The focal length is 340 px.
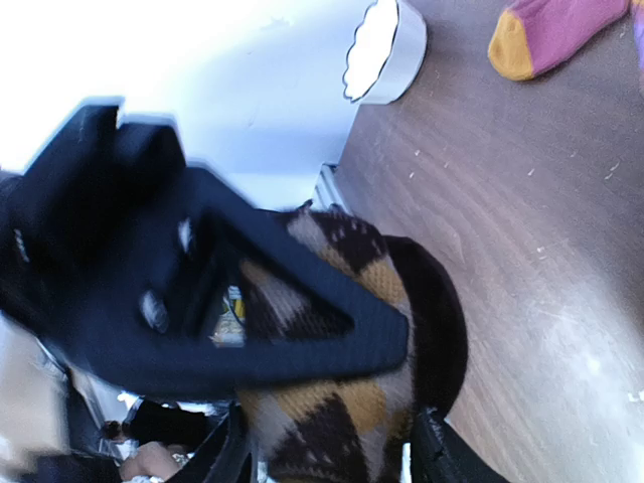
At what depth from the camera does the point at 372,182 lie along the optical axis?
0.398m

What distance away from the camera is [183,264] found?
0.084m

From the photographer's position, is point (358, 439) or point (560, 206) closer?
point (358, 439)

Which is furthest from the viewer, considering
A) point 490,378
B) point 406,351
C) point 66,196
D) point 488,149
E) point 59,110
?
point 59,110

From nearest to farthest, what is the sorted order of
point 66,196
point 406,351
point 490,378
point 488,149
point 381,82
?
point 66,196
point 406,351
point 490,378
point 488,149
point 381,82

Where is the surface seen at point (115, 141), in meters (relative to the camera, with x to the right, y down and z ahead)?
(-0.054, -0.025, 0.073)

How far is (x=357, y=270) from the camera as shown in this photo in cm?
9.6

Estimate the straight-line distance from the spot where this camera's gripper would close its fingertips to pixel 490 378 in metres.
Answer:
0.146

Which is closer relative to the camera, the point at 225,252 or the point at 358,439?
the point at 358,439

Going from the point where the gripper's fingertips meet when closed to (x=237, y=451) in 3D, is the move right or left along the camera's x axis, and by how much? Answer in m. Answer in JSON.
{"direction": "left", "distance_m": 0.024}

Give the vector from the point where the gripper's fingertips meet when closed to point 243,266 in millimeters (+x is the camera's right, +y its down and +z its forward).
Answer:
(-25, -47, 2)

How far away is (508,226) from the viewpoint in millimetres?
199

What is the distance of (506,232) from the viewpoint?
0.655 feet

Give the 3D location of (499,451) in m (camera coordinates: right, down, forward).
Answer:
(0.107, 0.132, 0.165)

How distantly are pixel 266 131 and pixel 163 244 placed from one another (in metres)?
0.489

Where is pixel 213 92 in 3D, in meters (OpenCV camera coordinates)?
(-0.174, -0.226, 0.472)

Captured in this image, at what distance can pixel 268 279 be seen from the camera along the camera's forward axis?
9.0cm

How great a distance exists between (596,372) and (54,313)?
0.699 ft

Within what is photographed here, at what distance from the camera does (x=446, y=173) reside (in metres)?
0.269

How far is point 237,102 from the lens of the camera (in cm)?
49.1

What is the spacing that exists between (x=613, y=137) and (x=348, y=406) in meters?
0.179

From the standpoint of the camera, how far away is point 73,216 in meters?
0.064

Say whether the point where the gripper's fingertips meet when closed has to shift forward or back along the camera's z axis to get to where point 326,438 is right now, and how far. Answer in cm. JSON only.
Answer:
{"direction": "back", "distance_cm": 2.0}

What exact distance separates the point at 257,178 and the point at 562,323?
524 millimetres

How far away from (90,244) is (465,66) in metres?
0.295

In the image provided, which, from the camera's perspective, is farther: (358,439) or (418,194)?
(418,194)

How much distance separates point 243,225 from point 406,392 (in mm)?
62
